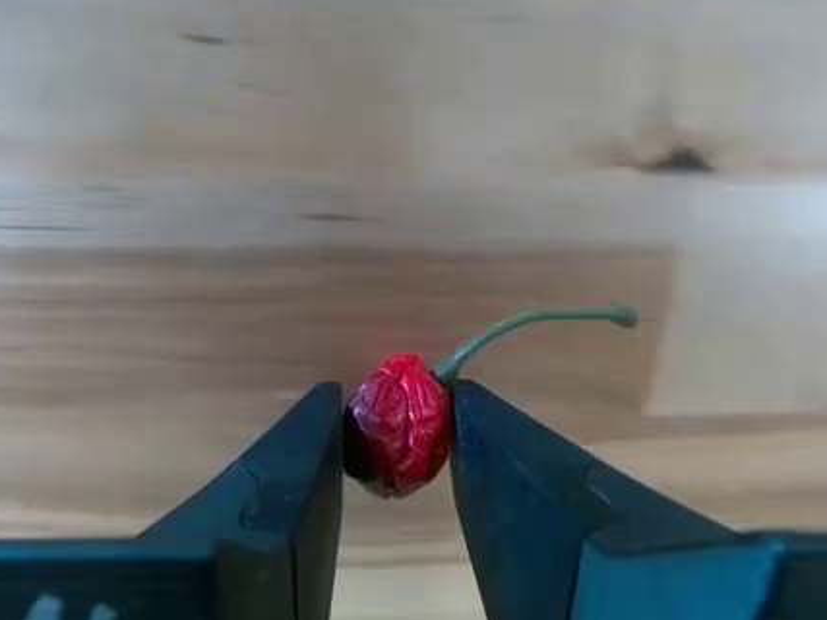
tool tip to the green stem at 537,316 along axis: 1.1 centimetres
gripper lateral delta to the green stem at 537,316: right 2.5 centimetres
